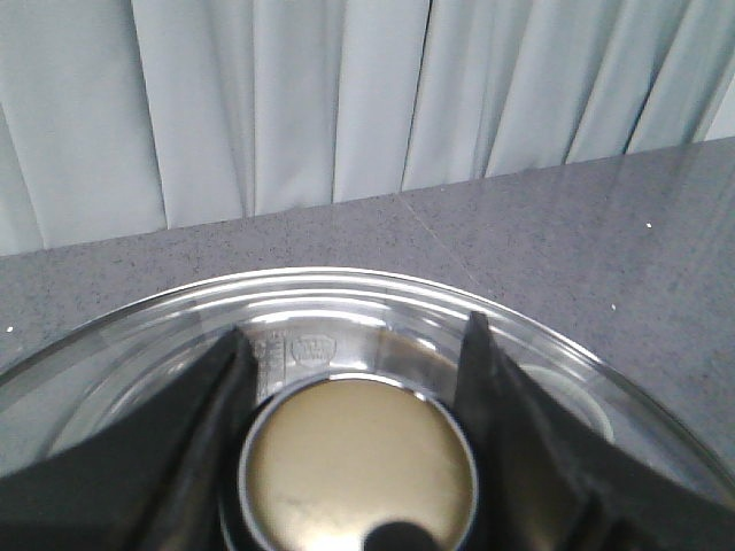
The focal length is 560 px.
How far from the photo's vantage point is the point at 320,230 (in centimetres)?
62.8

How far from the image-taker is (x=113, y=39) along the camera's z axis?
475mm

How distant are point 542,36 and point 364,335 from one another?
56.0 centimetres

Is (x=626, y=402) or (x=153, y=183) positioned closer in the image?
(x=626, y=402)

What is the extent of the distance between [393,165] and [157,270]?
0.297m

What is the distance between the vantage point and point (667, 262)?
2.072ft

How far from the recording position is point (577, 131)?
782mm

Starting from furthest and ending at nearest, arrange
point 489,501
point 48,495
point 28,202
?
1. point 28,202
2. point 489,501
3. point 48,495

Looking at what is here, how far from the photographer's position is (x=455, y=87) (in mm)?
651

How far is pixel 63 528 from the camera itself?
0.058 meters

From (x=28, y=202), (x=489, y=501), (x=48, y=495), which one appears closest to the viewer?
(x=48, y=495)

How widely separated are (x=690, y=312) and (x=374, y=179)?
365 mm

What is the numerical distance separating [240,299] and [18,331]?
0.362 meters

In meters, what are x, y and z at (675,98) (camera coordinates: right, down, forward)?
(0.445, -0.220, 0.822)

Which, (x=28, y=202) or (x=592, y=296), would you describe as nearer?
(x=28, y=202)

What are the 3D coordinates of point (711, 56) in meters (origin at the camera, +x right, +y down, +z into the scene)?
(0.483, -0.272, 0.799)

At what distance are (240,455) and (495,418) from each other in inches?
1.73

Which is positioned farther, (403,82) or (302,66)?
(403,82)

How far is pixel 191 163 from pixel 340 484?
521 millimetres

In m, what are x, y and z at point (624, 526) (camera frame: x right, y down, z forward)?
(0.029, 0.031, 0.063)

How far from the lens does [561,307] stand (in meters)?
0.553

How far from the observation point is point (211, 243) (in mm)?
588

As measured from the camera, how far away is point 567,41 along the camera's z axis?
2.216ft
